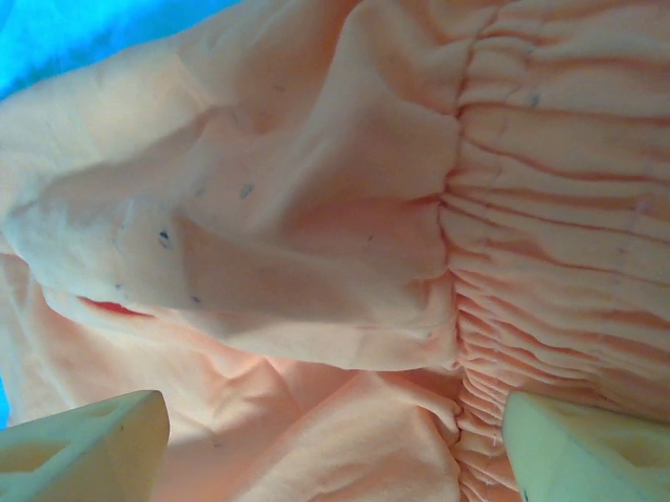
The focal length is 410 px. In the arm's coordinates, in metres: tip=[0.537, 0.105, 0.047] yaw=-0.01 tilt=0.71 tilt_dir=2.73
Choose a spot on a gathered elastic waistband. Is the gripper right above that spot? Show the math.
Gathered elastic waistband: at (555, 261)
Where the gripper would land: (381, 379)
Error right in the image ~ 0.039 m
Error up in the image ~ 0.036 m
Image right, in the arm's axes = (cos(yaw), sin(yaw)) = (cos(-0.01), sin(-0.01)) = (1.000, -0.010)
Image up, in the arm's axes = (-sin(yaw), cos(yaw)) = (0.010, 1.000)
Move = error right * image right + error up * image up = 0.039 * (1.000, -0.010) + 0.036 * (0.010, 1.000) = (0.039, 0.036) m
Goal = tip + move = (0.537, 0.105) + (0.039, 0.036) = (0.576, 0.141) m
Distance to move = sqrt(0.039**2 + 0.036**2) = 0.053 m
Lined up (within 0.02 m)? 0.053 >= 0.02, so no
